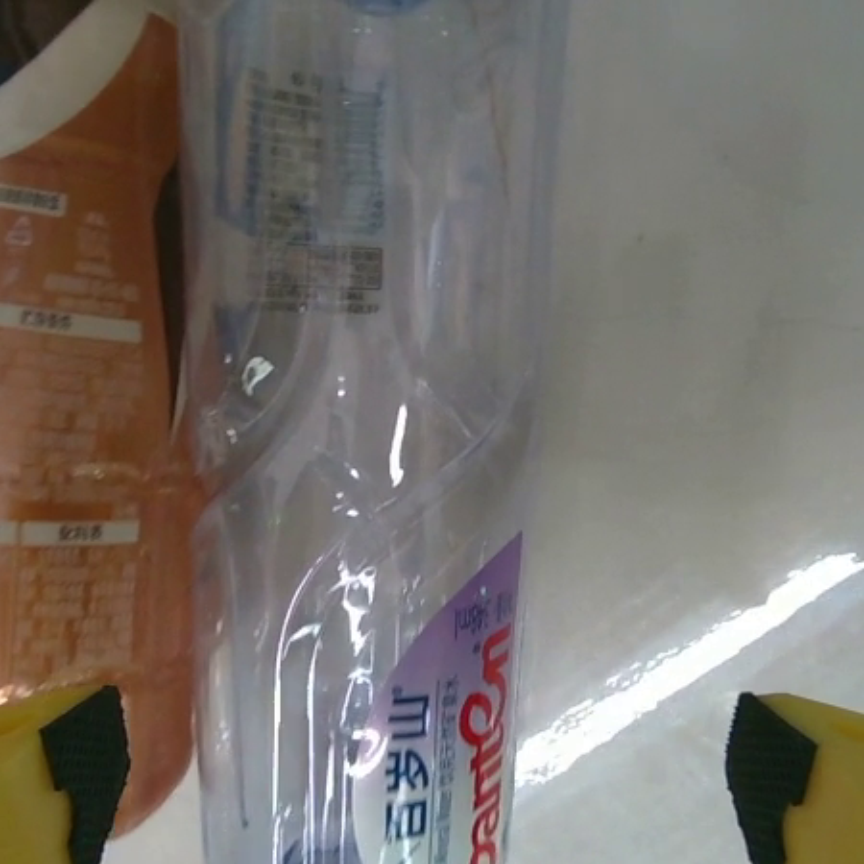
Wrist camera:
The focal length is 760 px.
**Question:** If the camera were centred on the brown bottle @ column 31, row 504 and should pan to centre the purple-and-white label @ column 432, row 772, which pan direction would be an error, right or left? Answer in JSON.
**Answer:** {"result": "left"}

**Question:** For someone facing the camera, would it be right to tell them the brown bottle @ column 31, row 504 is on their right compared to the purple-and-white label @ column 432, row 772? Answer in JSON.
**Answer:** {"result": "yes"}

